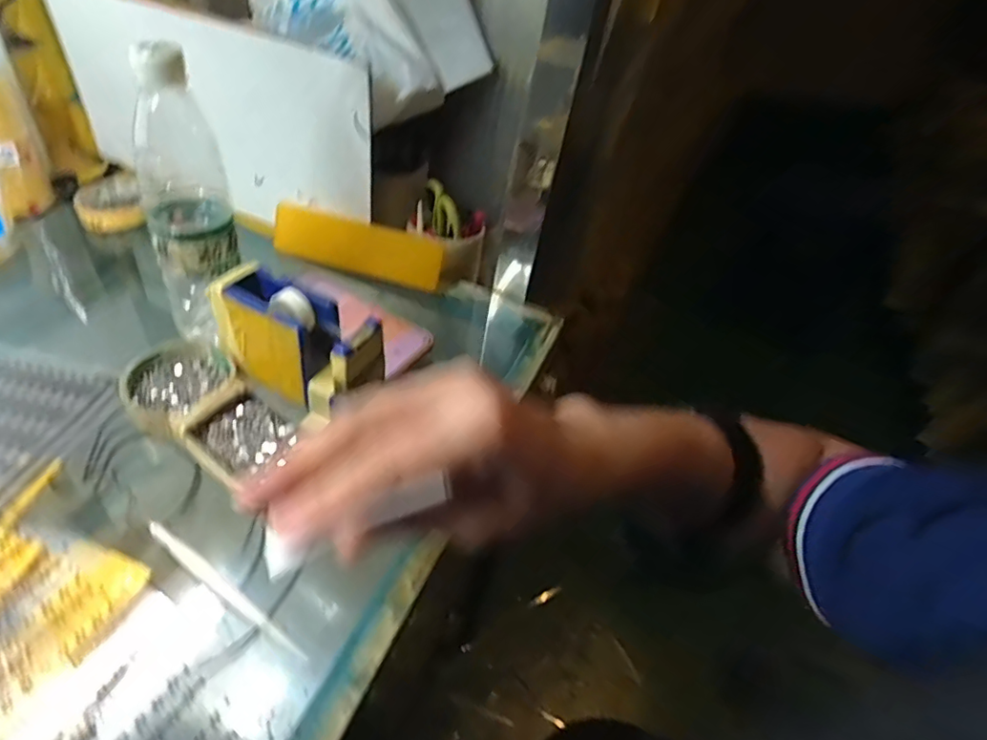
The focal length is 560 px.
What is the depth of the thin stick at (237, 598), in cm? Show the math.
Opposite edges: (149, 522), (306, 659)
Actual span ≈ 12.2 cm
Span in the image = √((306 − 149)² + (659 − 522)²) = 208 px
Depth = focal length × actual span ÷ span in the image = 560 × 12.2 ÷ 208 = 32.8 cm
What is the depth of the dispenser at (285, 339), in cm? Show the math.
Opposite edges: (208, 292), (385, 377)
Actual span ≈ 14.9 cm
Span in the image = √((385 − 208)² + (377 − 292)²) = 196 px
Depth = focal length × actual span ÷ span in the image = 560 × 14.9 ÷ 196 = 42.6 cm
